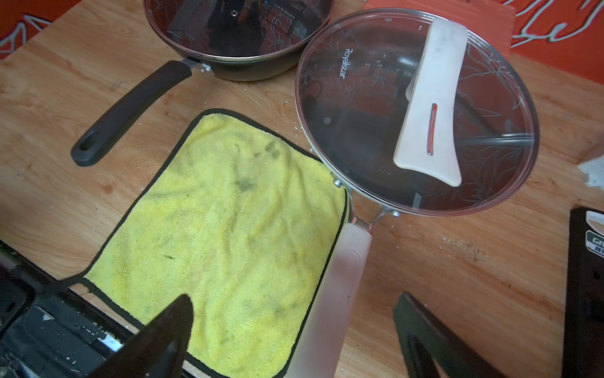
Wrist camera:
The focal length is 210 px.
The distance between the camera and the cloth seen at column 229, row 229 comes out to 29.8 cm.
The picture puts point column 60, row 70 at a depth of 39.6 cm.
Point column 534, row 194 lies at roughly 33.2 cm from the camera.
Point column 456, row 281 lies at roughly 28.4 cm from the camera.
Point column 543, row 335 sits 26.4 cm from the camera.
